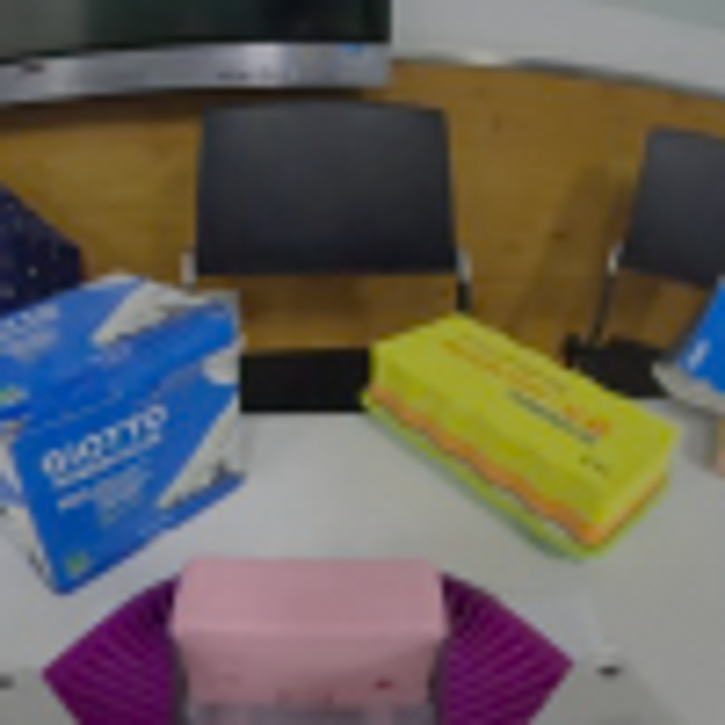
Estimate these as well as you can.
1. Checking: how far is the spot at (315, 605) from my camera right now? I need it in inches. A rough figure will do.
Close to 5 inches.
2. Please tell me the depth of the spot at (467, 163) as seen from the camera. I need it in inches. A rough figure will do.
Roughly 51 inches from the viewpoint.
3. How far does the camera sit from the spot at (648, 308)? I need it in inches. A rough figure will do.
Somewhere near 61 inches.
4. Compute the depth of the spot at (134, 141) in camera coordinates. I need it in inches. A rough figure will do.
It's 47 inches away.
